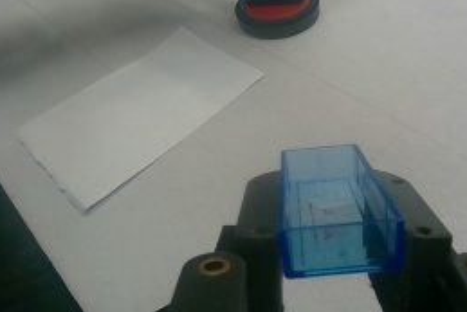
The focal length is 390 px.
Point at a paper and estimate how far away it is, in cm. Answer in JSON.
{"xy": [109, 132], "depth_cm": 26.8}
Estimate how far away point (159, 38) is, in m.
0.328
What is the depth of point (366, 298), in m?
0.181
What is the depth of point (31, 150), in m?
0.267
